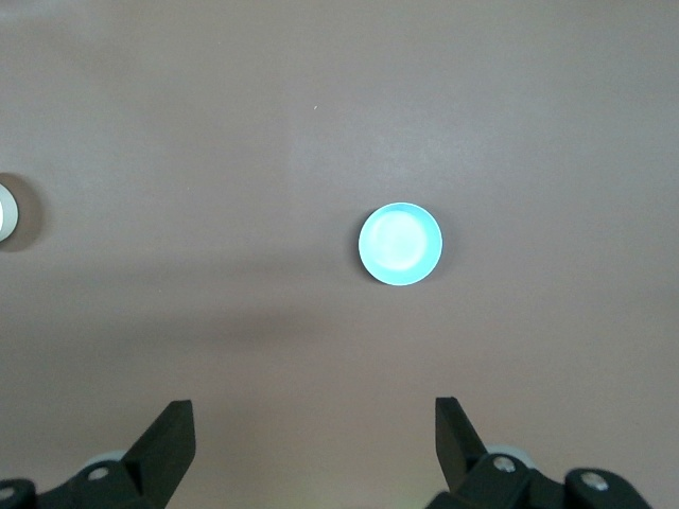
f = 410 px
What is the distance between the camera and the spot at (619, 152) (millimetres)? Digits only.
613

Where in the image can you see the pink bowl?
No pink bowl in view

In this photo, does the spot at (199, 326) lie less than 410 mm from the point the shot was taken from?
No

